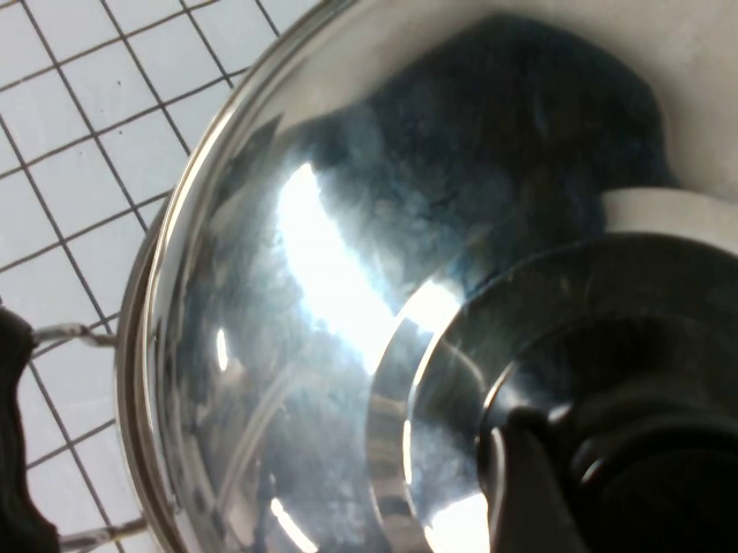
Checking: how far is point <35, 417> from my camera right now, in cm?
34.3cm.
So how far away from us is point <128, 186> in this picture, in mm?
380mm.
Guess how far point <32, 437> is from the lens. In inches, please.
13.4in.
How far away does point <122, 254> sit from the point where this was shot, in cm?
36.9cm.
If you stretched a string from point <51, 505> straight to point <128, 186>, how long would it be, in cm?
16.6cm.
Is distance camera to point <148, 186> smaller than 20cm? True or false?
False.
